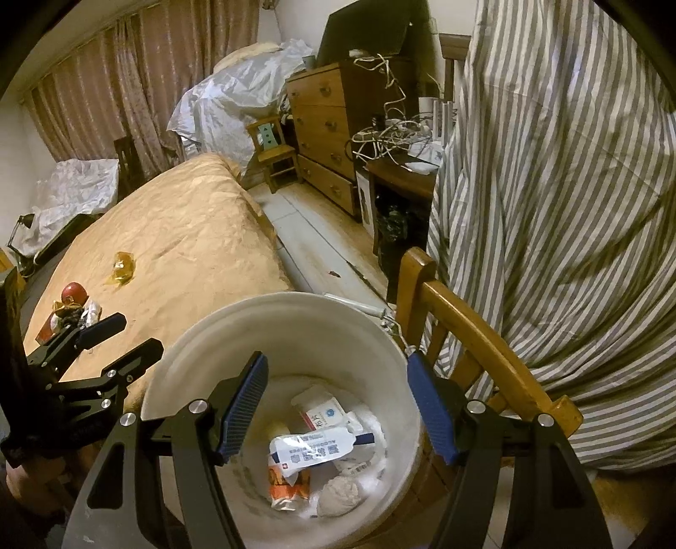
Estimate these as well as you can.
Operator: Which is at a greater distance from the camera, the white box seen at [321, 408] or the orange-labelled cup seen at [287, 486]?
Robot: the white box
Operator: Distance of the yellow wrapper seen at [123, 266] from the lens?
Robot: 42.3 cm
Operator: which is nearer, point [448, 260] or point [456, 297]
Robot: point [456, 297]
Operator: Is the white bucket seen at [296, 338] at less than 20 cm from the camera? (yes/no)
Robot: no
Operator: Taking depth into account, what's the distance between the yellow wrapper seen at [123, 266] and the crumpled ball seen at [338, 496]?
Robot: 59.0 cm
Operator: Along the viewing direction, how far away is the white wipes packet seen at [313, 454]?
Robot: 26.2 cm
Operator: Which is the closer of the two, point [504, 328] or the wooden chair seen at [465, 321]?
Robot: the wooden chair seen at [465, 321]
Operator: Taking depth into account, what's the distance between the wooden chair seen at [465, 321] and the orange-labelled cup seen at [287, 486]?
Robot: 30.0 cm
